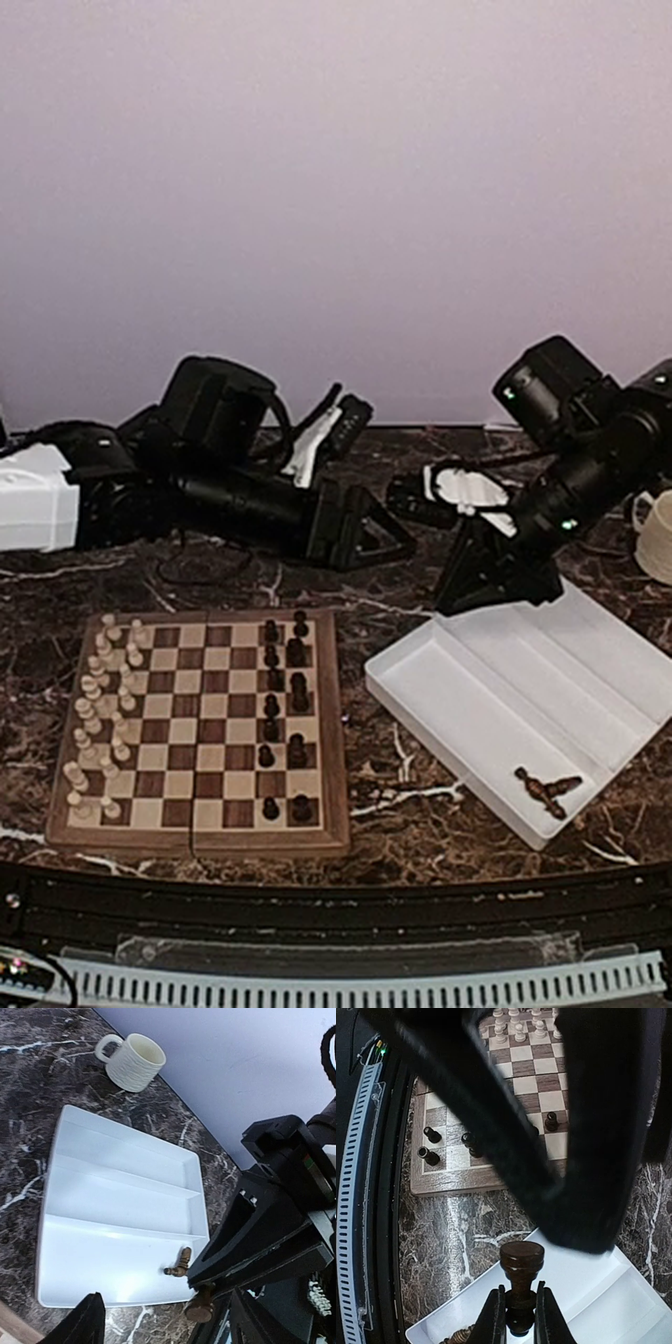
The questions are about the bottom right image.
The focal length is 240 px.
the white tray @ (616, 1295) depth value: 0.243 m
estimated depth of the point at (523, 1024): 0.328 m
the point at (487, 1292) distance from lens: 0.268 m
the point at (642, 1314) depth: 0.230 m
